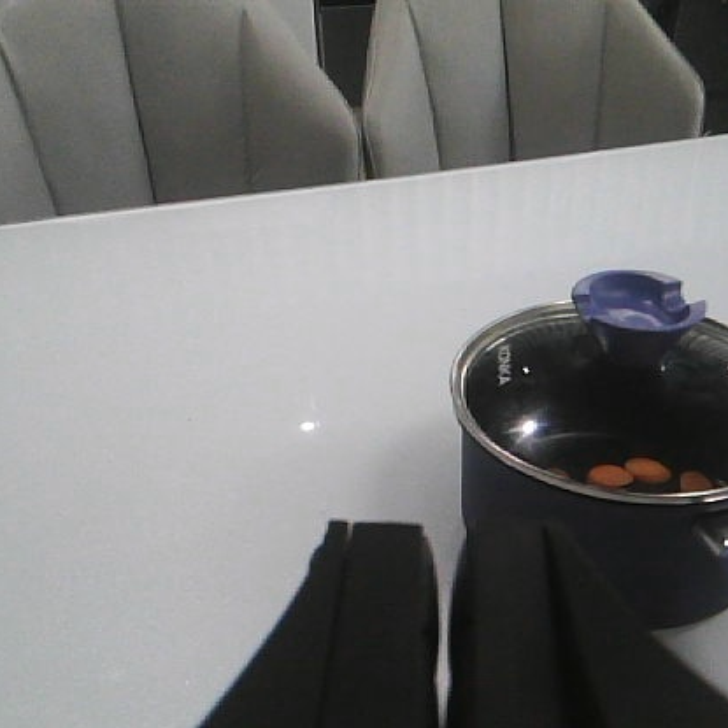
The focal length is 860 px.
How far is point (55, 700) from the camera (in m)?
0.38
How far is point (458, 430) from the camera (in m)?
0.54
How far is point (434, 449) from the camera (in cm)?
52.0
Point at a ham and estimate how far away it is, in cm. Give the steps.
Location: (648, 471)
Edges: (627, 471), (670, 471)
Size in the image = 670 − 627 = 43 px
Physical size ≈ 2.3 cm
Depth = focal length × physical size / size in the image = 860 × 2.3 / 43 = 46.0 cm
